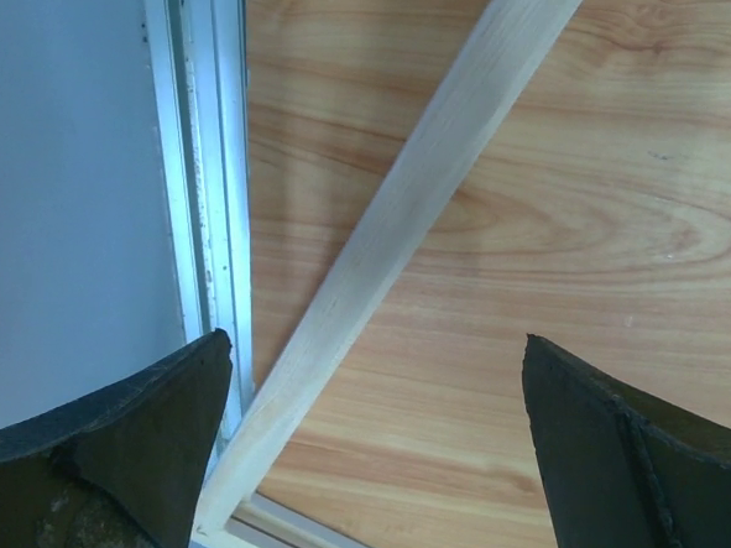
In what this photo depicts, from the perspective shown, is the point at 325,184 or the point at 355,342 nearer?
the point at 325,184

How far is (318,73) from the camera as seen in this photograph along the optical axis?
0.159m

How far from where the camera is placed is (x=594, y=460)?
99mm

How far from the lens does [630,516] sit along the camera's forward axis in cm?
8.5

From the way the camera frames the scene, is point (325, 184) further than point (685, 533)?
Yes

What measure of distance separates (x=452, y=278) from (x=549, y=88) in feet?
0.218

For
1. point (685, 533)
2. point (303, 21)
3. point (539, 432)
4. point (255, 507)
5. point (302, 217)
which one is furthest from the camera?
point (255, 507)

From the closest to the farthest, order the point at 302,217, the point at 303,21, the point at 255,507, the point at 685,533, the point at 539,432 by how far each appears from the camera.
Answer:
1. the point at 685,533
2. the point at 539,432
3. the point at 303,21
4. the point at 302,217
5. the point at 255,507

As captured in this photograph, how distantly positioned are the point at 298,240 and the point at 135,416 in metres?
0.100

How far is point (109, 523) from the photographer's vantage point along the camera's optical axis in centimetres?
8.2

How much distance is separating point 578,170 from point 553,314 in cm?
5.0

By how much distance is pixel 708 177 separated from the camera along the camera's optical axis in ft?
0.506

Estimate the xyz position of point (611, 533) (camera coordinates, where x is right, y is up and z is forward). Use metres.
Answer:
(0.043, -0.045, 0.091)

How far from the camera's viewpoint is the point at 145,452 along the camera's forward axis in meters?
0.094

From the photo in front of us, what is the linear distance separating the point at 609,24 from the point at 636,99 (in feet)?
0.072

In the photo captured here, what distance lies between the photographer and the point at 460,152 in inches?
6.19

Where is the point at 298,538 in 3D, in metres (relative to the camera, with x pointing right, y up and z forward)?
(-0.030, -0.118, 0.235)

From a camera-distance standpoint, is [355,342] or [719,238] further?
[355,342]

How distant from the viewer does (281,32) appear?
0.509 ft

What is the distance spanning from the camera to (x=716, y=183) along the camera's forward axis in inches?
6.08

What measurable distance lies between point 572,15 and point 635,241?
7.0cm

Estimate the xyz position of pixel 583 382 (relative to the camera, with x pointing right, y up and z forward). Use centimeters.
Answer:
(4.3, -2.2, 10.5)

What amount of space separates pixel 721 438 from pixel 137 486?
0.311ft
